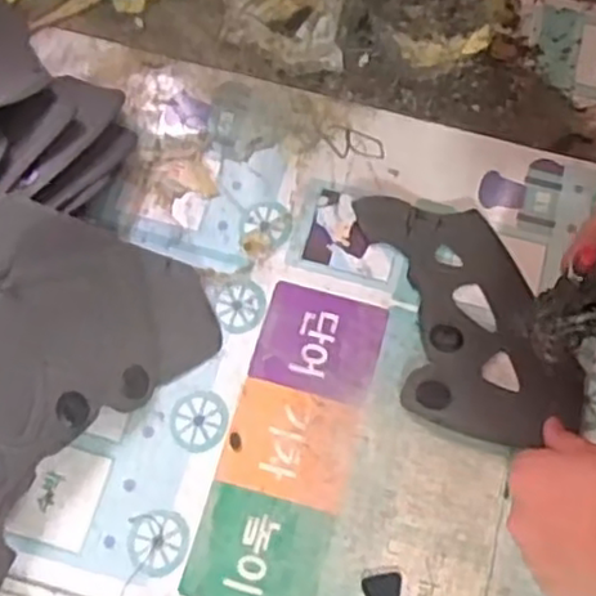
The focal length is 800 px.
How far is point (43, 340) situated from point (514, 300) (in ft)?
1.078

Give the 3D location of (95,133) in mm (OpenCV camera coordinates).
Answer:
(-149, -124, 599)

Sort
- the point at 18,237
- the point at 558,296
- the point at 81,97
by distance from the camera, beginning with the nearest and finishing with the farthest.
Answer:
the point at 558,296
the point at 18,237
the point at 81,97

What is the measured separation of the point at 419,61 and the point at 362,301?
0.646ft

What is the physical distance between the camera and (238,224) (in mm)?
617

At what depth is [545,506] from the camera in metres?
0.459

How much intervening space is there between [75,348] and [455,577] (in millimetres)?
292

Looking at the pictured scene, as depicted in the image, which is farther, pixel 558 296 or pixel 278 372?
pixel 278 372

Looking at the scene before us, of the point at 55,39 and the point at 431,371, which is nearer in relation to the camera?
the point at 431,371

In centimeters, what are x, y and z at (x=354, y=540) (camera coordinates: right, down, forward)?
(4.0, 15.9, 55.8)

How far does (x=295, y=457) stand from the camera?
57.3cm

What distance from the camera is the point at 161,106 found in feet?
2.116

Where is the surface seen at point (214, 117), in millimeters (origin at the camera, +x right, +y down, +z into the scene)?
(-67, -146, 640)

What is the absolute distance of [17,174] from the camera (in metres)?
0.573

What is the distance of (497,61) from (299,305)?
260mm

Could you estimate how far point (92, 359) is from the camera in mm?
557

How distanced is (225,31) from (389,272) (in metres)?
0.251

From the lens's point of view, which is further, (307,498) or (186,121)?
(186,121)

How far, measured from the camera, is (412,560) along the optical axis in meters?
0.553

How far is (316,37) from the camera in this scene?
0.647 m

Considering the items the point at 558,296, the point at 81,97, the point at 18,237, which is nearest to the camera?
the point at 558,296

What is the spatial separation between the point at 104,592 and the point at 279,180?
12.06 inches

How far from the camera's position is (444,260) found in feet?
1.959
